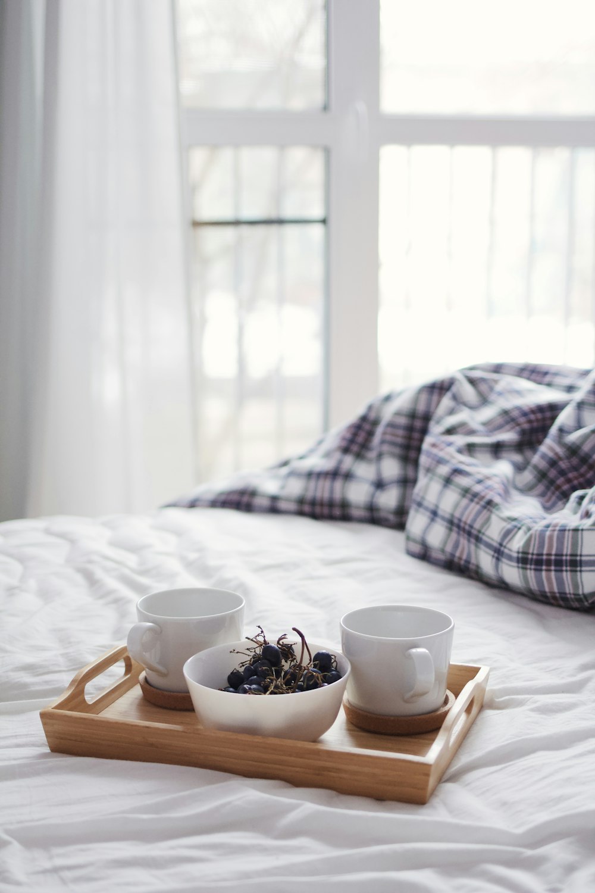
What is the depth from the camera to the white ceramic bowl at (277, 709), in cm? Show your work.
Edges: (183, 675), (344, 694)
Physical size across the line of sight: about 12.0 cm
Size in pixels = sqrt((344 - 183)^2 + (694 - 675)^2) = 162 px
Focal length: about 870 px
Distance = focal length * physical size / size in pixels = 870 * 12.0 / 162 = 64.4 cm
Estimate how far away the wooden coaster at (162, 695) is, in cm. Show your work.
Edges: (139, 685), (194, 709)
Physical size across the line of sight: about 5.0 cm
Size in pixels = sqrt((194 - 139)^2 + (709 - 685)^2) = 60 px
Distance = focal length * physical size / size in pixels = 870 * 5.0 / 60 = 72.5 cm
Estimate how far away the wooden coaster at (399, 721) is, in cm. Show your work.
Edges: (343, 711), (455, 700)
Physical size across the line of sight: about 8.8 cm
Size in pixels = sqrt((455 - 343)^2 + (711 - 700)^2) = 113 px
Distance = focal length * physical size / size in pixels = 870 * 8.8 / 113 = 67.8 cm
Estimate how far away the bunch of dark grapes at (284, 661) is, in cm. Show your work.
Edges: (227, 675), (343, 672)
Physical size across the line of sight: about 8.9 cm
Size in pixels = sqrt((343 - 227)^2 + (675 - 672)^2) = 116 px
Distance = focal length * physical size / size in pixels = 870 * 8.9 / 116 = 66.8 cm
